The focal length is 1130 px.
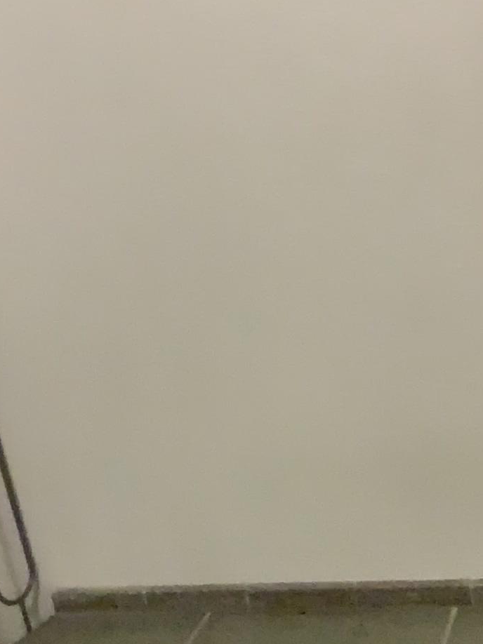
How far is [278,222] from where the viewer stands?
2.66m

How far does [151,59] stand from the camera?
8.69 feet

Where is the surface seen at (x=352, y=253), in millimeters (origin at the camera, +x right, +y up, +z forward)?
(258, 158, 2624)

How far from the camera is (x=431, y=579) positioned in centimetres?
279

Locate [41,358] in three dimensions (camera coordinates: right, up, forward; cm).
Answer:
(-53, -10, 301)

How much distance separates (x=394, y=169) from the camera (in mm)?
2527

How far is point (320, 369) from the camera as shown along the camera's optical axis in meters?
2.74

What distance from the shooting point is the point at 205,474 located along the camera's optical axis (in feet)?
9.65

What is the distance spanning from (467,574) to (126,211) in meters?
1.23

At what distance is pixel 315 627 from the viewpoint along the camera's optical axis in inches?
110

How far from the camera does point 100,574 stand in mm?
3150

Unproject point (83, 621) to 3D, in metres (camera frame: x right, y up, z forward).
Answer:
(-0.44, -0.84, 3.12)

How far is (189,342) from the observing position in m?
2.85
